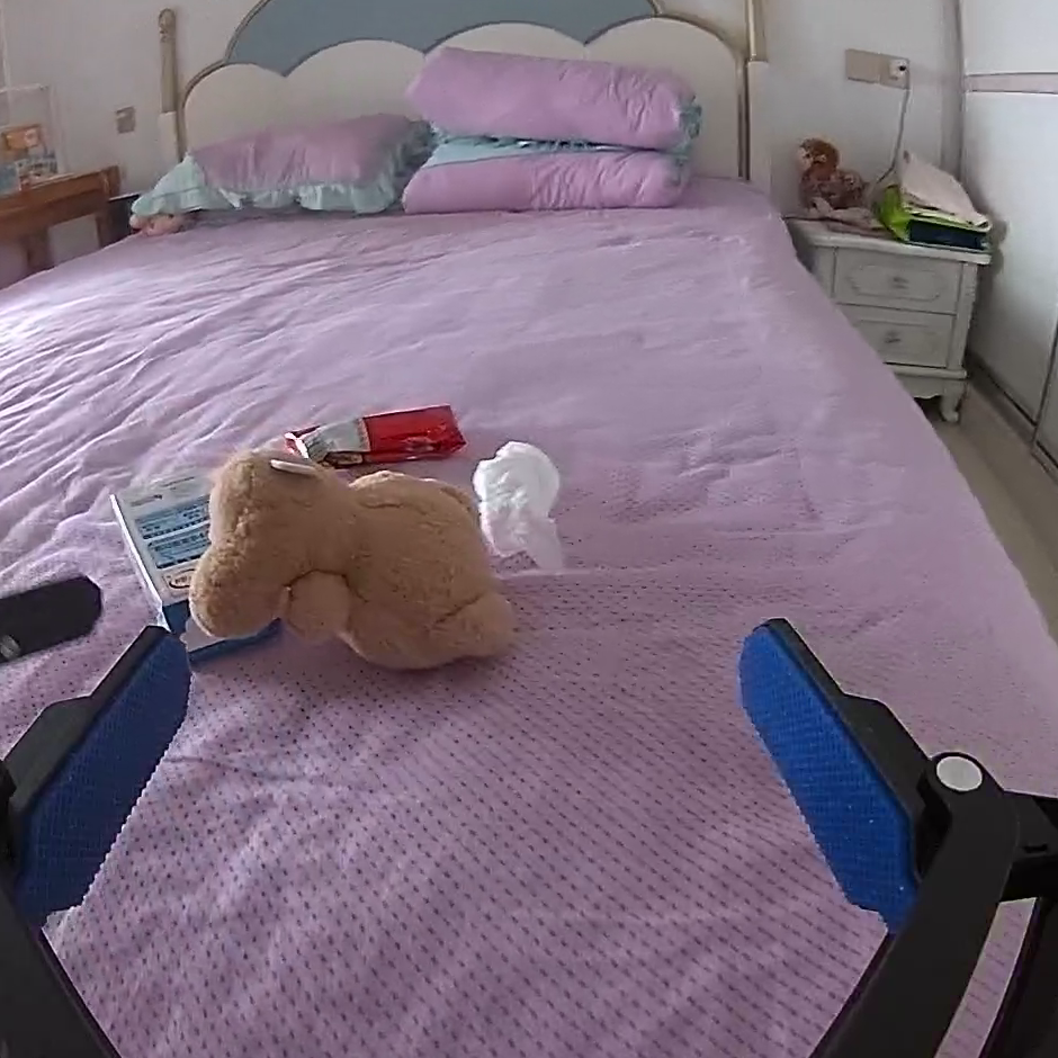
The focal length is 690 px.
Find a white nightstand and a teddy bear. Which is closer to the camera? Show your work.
White nightstand: pixel (911, 297), depth ~ 138.1 cm
Teddy bear: pixel (379, 562), depth ~ 24.7 cm
Comparison: 24.7 < 138.1
Answer: teddy bear
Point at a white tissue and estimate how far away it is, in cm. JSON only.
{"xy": [517, 485], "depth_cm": 32.6}
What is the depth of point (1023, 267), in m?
1.119
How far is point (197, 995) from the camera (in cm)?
13.5
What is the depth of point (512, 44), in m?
1.646
